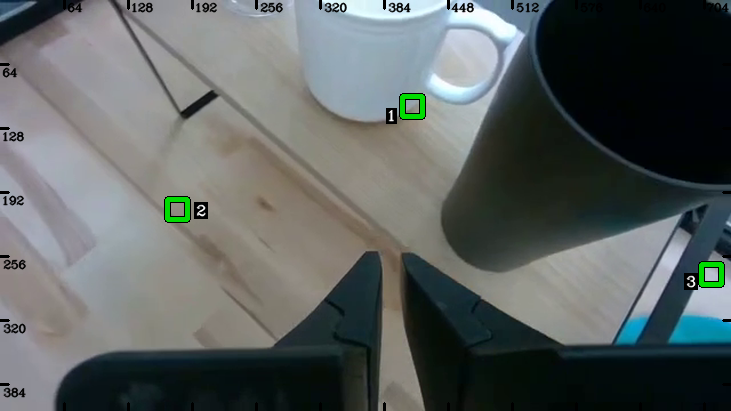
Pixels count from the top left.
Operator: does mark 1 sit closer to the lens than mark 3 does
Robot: Yep
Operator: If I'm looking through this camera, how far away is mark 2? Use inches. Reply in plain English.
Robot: The scene depth at mark 2 is 14.5 inches.
